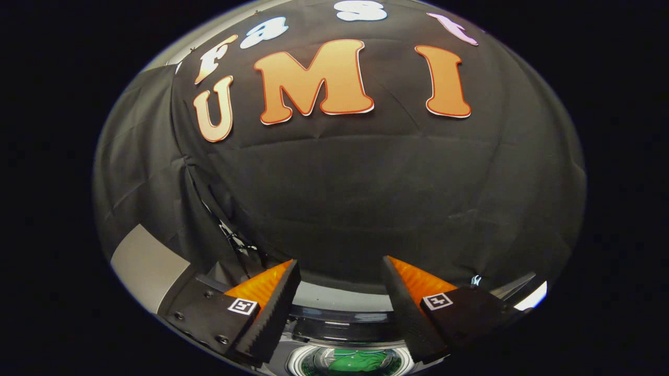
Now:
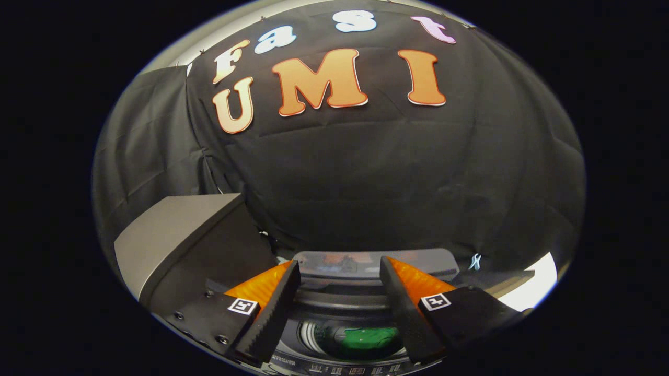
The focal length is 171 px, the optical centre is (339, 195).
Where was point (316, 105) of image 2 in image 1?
[306, 111]
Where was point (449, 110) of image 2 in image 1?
[473, 125]
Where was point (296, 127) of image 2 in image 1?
[282, 138]
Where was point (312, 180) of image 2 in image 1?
[303, 201]
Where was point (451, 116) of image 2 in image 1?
[476, 132]
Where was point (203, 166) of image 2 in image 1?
[185, 177]
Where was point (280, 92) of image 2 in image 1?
[263, 94]
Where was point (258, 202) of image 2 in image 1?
[245, 216]
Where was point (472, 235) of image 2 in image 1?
[475, 258]
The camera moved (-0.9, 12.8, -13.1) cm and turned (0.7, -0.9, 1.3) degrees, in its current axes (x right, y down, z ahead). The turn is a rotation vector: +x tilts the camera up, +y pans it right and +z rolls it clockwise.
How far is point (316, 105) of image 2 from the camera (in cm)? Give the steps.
In image 1: (306, 111)
Lens distortion: too large to triangulate
Estimated depth ≈ 62.3 cm
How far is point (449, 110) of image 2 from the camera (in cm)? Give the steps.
In image 1: (473, 125)
Lens distortion: too large to triangulate
Estimated depth ≈ 50.6 cm
